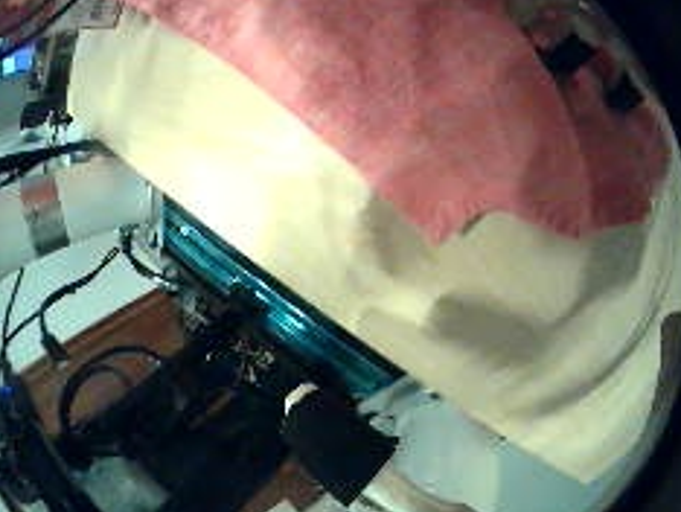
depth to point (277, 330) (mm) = 224
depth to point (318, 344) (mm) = 207
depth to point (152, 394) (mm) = 112
